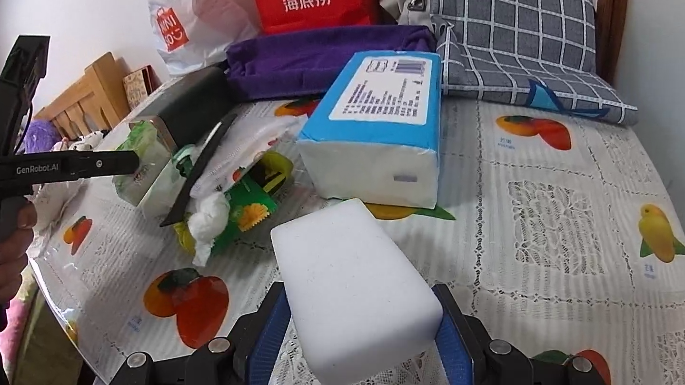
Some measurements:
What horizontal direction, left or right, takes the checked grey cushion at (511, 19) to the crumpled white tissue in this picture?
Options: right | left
left
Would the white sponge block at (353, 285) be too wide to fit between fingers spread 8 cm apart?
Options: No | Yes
No
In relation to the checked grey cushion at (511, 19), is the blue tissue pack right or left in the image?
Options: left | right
left
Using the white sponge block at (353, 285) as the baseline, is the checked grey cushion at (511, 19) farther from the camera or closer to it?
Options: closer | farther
farther
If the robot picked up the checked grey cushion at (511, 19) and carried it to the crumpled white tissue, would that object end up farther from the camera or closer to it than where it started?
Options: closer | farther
closer
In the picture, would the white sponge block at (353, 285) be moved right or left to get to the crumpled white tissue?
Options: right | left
left
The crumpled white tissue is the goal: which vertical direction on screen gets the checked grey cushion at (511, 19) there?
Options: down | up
down
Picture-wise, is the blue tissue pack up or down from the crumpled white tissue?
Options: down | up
up
